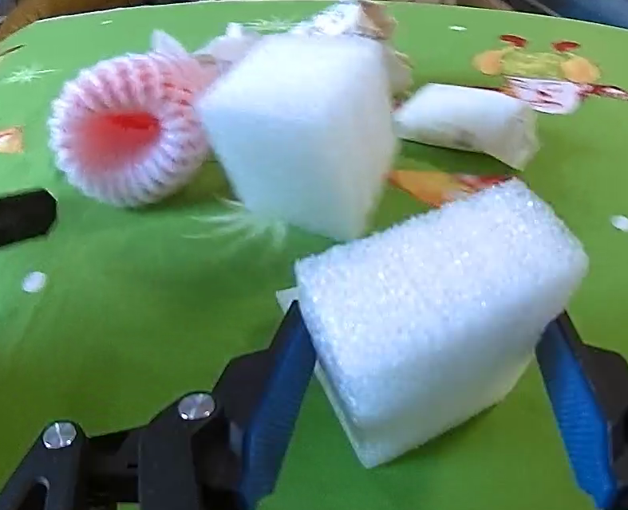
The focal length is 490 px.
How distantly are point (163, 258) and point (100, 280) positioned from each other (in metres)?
0.031

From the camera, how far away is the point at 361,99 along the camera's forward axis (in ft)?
0.570

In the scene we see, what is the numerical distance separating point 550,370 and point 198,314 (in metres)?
0.130

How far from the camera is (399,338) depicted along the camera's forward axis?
0.088 meters

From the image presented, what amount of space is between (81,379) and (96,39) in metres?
0.414

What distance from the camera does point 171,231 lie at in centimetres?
22.2

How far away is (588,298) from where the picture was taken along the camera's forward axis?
168mm

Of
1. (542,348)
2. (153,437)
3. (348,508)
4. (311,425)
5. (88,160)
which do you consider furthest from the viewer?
(88,160)

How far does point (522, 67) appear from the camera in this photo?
12.57 inches

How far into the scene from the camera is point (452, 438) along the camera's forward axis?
13.9 cm

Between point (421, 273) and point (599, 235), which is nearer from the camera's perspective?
point (421, 273)

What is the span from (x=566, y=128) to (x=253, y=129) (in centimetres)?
18.9

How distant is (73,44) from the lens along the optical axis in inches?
17.83

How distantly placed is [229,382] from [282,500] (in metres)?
0.063

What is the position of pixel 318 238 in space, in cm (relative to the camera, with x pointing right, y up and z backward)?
(0.2, 0.7, -20.9)

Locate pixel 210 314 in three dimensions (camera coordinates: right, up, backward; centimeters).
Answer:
(-4.0, -2.3, -18.6)

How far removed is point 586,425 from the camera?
7.4 centimetres

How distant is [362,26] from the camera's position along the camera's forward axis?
23.4 cm

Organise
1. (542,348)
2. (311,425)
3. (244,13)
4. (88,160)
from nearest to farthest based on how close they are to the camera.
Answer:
1. (542,348)
2. (311,425)
3. (88,160)
4. (244,13)

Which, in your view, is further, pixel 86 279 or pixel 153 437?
pixel 86 279

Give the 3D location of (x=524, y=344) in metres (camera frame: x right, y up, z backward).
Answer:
(0.046, -0.021, -0.102)

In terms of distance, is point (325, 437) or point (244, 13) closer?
point (325, 437)

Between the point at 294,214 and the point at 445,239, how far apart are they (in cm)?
12.3
